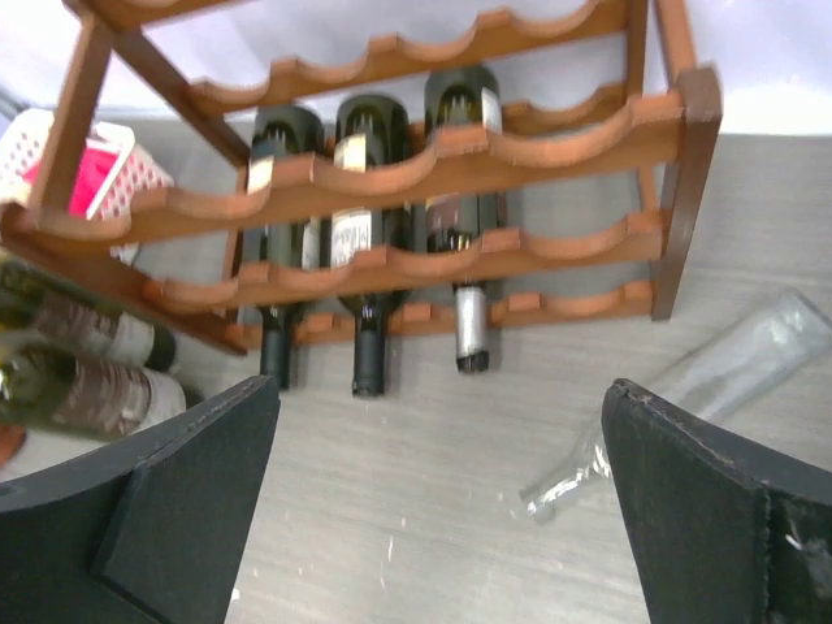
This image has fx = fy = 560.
Q1. How much do the fingers need to go left or right to get in line with the rack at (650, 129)? Answer in a sentence.
A1. It comes to 9.9 centimeters right.

Q2. Estimate how far the green wine bottle at (371, 120) sits to the left or right of the gripper tips. Tell me briefly.
A2. Probably 6.9 centimeters left.

Q3. How far should you strafe to line up with the scalloped rail at (501, 35)? Tell me briefly.
A3. Close to 4.8 centimeters right.

Q4. How deep is the scalloped rail at (501, 35) relative to the fingertips, in the gripper's pointing direction? Tell me briefly.
A4. Roughly 39.0 centimeters ahead of the tips.

